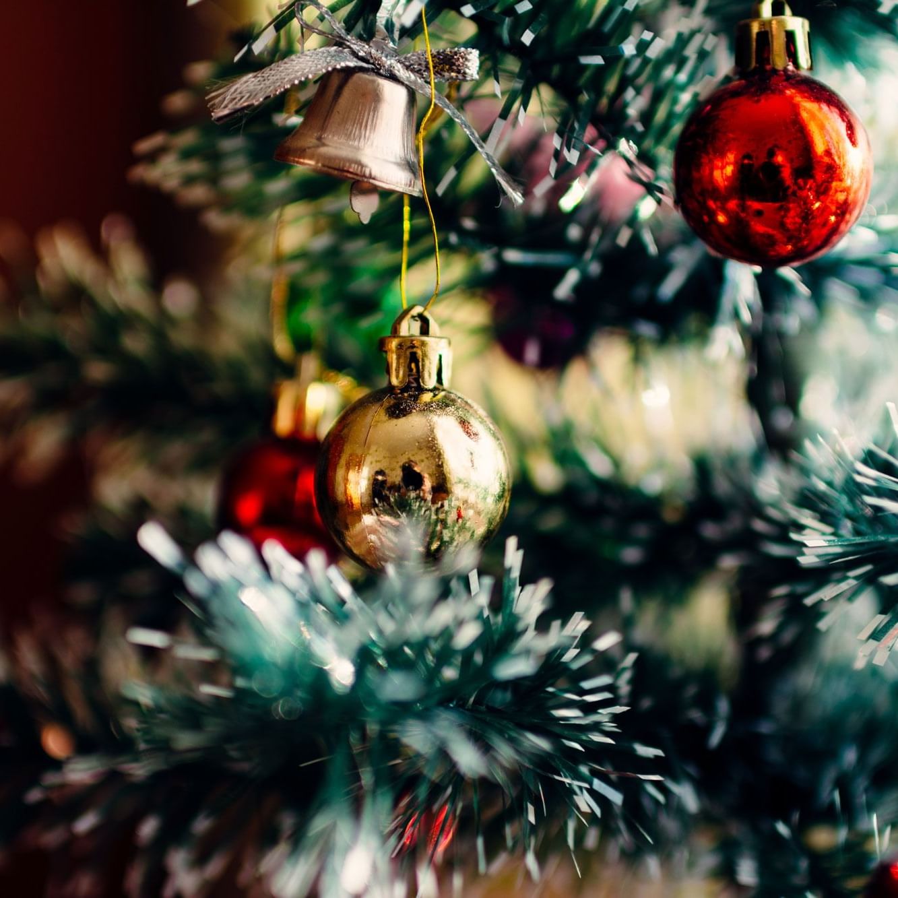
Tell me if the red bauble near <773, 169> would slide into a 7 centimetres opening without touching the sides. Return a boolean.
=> true
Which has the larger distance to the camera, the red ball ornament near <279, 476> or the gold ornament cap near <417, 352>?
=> red ball ornament
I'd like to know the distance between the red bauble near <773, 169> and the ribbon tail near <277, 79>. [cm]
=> 7.4
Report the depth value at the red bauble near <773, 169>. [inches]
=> 7.8
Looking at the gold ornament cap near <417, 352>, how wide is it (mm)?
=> 10
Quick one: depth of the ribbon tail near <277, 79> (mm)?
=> 195
